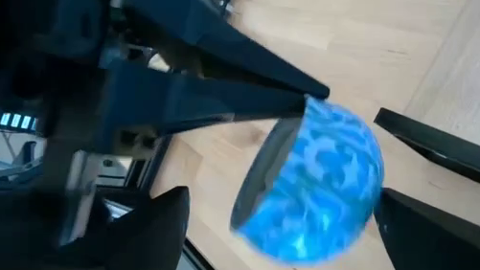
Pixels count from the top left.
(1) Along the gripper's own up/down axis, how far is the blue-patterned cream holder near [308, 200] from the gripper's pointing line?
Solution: up: 0.4 inches
